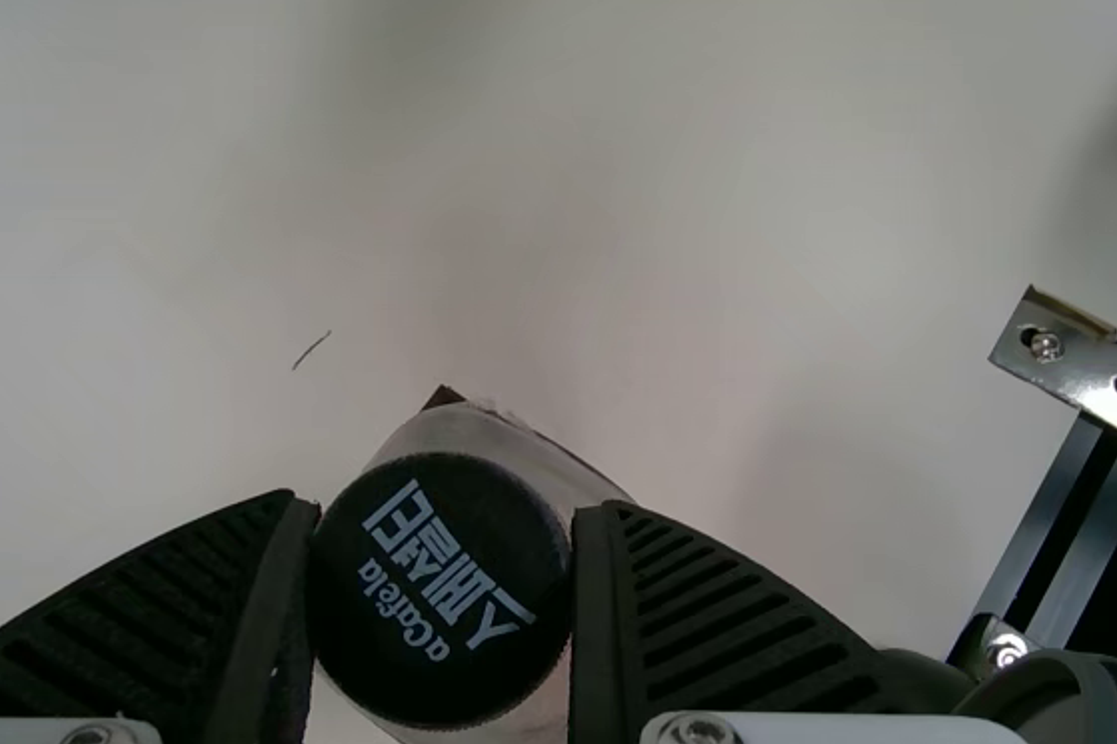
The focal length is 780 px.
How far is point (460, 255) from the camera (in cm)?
34.5
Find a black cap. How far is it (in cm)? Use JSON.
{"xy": [436, 577], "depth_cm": 11.1}
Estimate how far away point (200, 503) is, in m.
0.328
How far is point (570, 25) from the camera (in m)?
0.368
